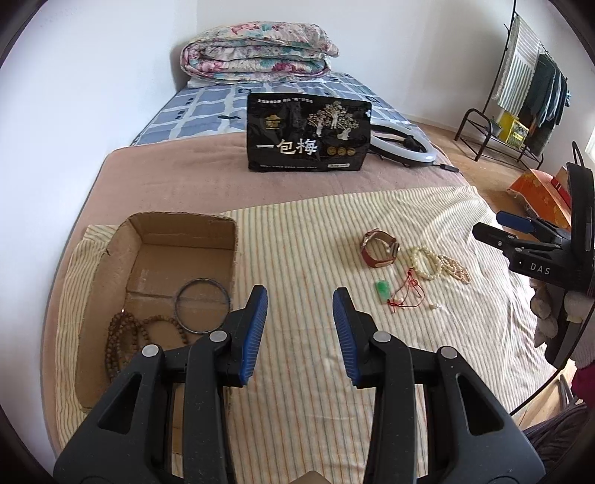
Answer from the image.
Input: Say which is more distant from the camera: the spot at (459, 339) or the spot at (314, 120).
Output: spot at (314, 120)
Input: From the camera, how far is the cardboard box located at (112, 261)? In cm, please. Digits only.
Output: 21.9
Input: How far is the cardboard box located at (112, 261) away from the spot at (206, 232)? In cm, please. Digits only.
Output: 13.8
